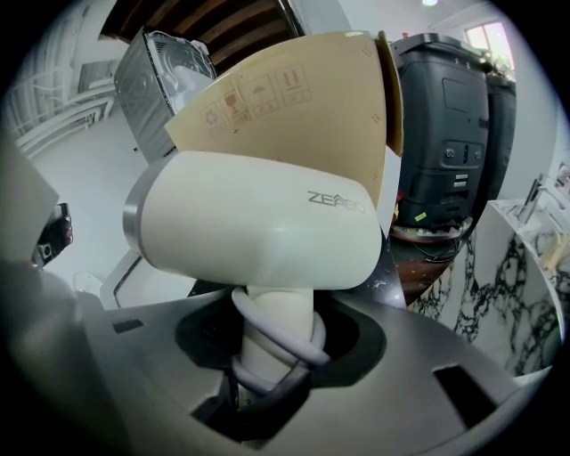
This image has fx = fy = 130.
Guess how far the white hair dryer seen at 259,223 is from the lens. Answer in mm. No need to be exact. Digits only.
58
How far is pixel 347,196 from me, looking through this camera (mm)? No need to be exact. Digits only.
72
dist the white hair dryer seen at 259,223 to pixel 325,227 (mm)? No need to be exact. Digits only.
31
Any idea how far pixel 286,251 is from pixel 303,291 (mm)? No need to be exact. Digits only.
29
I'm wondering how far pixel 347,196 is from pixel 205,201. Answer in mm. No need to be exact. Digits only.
74
